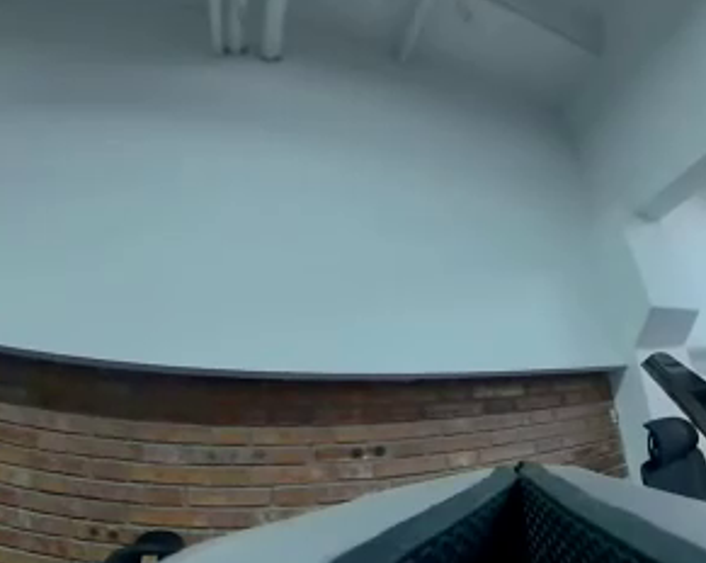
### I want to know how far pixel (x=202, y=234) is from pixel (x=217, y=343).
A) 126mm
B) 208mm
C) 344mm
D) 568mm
C)

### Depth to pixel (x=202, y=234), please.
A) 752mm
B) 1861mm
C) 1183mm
C)

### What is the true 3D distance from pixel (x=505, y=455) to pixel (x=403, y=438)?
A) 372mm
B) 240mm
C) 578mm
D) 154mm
A)

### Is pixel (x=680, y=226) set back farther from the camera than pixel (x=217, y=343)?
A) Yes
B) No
A)

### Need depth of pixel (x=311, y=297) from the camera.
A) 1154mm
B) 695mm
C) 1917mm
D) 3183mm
A)

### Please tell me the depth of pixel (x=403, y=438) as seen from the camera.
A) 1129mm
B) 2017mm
A)

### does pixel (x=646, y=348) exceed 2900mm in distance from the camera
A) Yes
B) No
B)

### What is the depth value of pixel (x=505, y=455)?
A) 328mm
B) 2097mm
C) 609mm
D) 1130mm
D)

